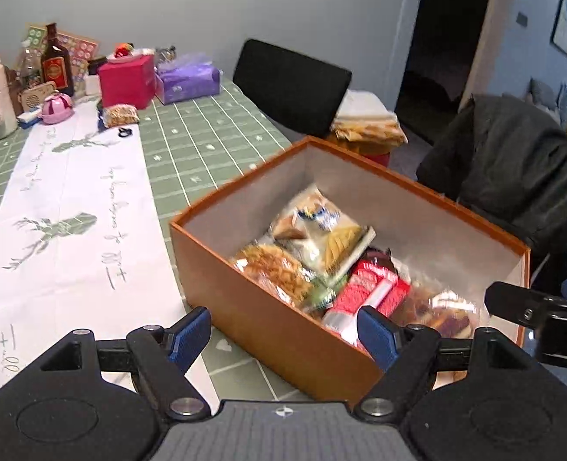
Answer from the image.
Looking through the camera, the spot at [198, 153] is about 56.4 cm away.
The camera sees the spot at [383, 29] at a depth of 116.1 cm.
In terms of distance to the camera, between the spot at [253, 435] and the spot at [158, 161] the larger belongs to the spot at [158, 161].
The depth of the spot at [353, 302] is 28.9 cm.
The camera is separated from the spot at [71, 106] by 66.2 cm.
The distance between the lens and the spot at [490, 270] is 31.9 cm.
